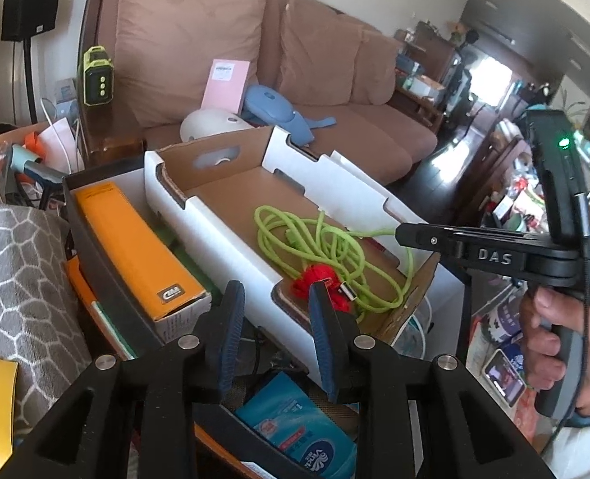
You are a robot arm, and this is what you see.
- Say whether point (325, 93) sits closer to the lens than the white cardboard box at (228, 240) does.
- no
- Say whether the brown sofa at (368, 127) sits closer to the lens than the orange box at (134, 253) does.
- no
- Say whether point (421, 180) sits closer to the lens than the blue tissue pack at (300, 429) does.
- no
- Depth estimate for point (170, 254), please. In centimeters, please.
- approximately 16.6 cm
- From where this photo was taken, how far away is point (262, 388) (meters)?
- approximately 0.180 m
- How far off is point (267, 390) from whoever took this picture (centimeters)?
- approximately 18.1 cm
